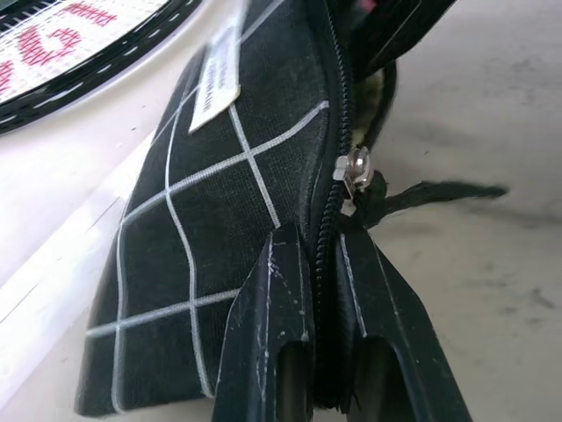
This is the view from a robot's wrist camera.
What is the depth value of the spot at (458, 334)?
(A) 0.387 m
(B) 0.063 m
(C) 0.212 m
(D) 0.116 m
(D) 0.116 m
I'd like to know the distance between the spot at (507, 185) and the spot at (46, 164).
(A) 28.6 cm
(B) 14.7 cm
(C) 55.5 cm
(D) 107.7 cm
(A) 28.6 cm
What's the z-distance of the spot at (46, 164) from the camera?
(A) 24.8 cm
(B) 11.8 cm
(A) 24.8 cm
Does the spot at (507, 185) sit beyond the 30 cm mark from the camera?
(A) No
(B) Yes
(A) No
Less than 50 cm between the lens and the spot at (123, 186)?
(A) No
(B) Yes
(B) Yes
